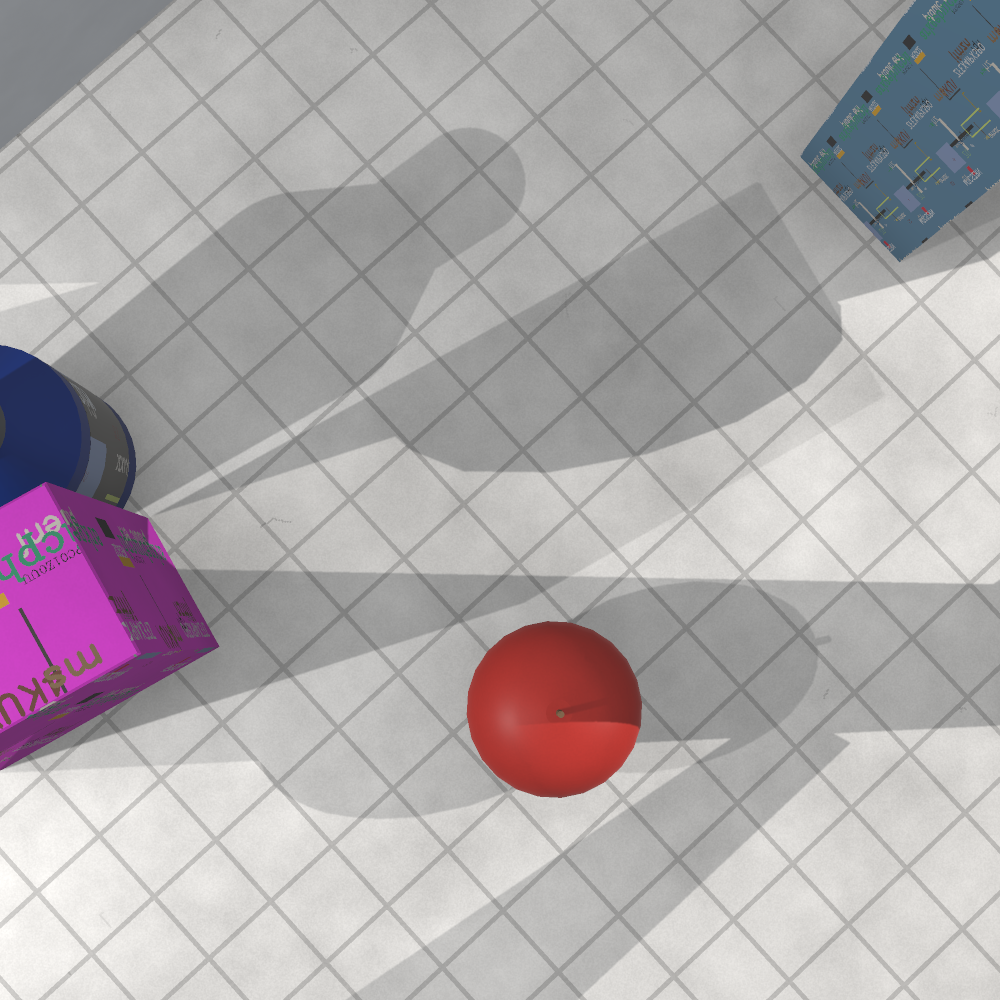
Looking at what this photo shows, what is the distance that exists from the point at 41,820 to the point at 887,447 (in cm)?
37.7

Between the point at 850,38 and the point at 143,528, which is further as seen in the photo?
the point at 850,38

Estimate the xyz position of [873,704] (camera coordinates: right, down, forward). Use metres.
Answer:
(0.153, 0.084, 0.666)

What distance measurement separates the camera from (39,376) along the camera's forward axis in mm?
562

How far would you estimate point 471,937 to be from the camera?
2.145ft

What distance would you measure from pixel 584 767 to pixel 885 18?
1.119 ft

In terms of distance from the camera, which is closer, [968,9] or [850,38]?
[968,9]

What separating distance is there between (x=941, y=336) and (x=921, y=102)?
0.470 feet

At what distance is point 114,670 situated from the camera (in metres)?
0.498

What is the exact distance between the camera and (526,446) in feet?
2.197

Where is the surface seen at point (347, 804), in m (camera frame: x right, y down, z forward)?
(-0.062, 0.123, 0.656)

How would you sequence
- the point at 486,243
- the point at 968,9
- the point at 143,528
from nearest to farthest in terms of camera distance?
the point at 968,9 < the point at 143,528 < the point at 486,243

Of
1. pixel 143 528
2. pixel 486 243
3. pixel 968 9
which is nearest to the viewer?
pixel 968 9

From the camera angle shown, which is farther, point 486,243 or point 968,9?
point 486,243

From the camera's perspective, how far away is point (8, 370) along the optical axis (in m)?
0.556

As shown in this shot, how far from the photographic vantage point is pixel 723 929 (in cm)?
65.7

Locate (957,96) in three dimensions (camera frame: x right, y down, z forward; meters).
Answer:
(0.151, -0.133, 0.535)

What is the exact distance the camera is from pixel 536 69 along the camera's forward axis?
68.2 centimetres

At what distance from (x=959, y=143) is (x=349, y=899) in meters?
0.370

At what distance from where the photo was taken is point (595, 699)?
1.975 feet

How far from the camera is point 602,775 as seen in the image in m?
0.613

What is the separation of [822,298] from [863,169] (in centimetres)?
6.1

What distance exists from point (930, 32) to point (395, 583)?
295 mm
